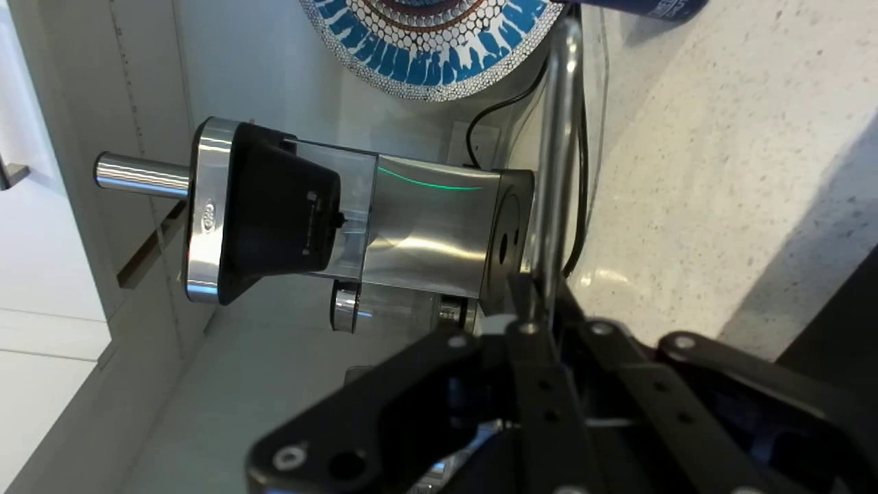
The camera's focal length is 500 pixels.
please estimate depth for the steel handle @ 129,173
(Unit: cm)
44.8 cm.
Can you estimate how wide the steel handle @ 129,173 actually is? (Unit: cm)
3.0 cm.
